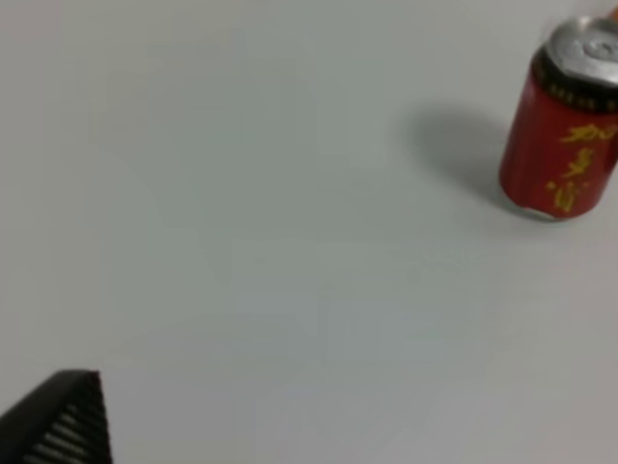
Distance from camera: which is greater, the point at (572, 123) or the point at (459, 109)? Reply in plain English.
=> The point at (459, 109) is more distant.
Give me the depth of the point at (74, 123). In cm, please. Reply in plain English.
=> It's 53.3 centimetres away.
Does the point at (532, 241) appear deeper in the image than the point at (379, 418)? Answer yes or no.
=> yes
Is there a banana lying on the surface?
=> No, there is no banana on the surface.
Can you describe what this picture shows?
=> A red drink can with yellow Chinese characters stands on a plain pale surface near the upper right, with a dark ridged object at the lower left edge.
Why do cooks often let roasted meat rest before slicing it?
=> Resting helps the meat keep more of its juices when it is cut.
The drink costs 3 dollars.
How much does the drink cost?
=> The drink costs 3 dollars.
